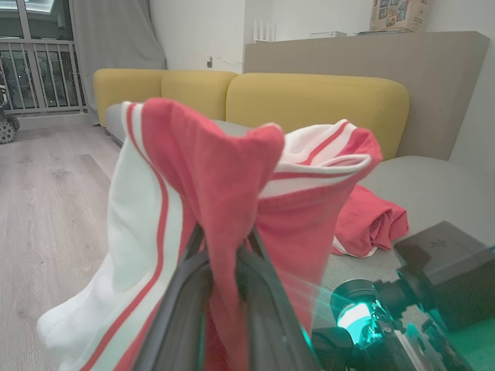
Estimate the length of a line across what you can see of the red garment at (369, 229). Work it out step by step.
Actual size ≈ 12.1 cm
Edges: (355, 256), (386, 200)
Apparent size = √((386 - 355)² + (256 - 200)²) = 64 px
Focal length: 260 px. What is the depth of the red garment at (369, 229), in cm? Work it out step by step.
Depth = focal length × actual size / apparent size = 260 × 12.1 / 64 = 49.2 cm
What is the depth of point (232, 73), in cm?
202.0
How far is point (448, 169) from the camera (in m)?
1.00
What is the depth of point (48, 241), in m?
1.10
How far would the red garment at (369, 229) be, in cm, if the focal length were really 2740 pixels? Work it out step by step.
Depth = focal length × actual size / apparent size = 2740 × 12.1 / 64 = 518.0 cm
